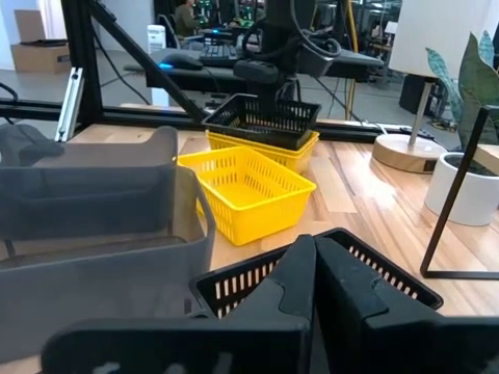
Based on this wrist cam shot, is the yellow basket @ [263, 149] left of where the TCP is now? Return JSON. Answer: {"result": true}
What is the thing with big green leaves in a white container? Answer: A potted plant.
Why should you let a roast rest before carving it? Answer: Resting helps the meat hold on to its juices when it is cut.
Camera distance of the yellow basket @ [263, 149] in metres? Return JSON. Answer: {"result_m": 0.499}
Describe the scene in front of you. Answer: I'm looking over a light wooden tabletop with yellow and black plastic baskets, a grey bin on the left, and a lamp and a potted plant on the right. Another robot arm reaches in from the far side of the table. Behind it is an office or workshop area with desks, a cardboard box and a person sitting in the background.
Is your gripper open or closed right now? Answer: My gripper looks closed, with its two fingers together.
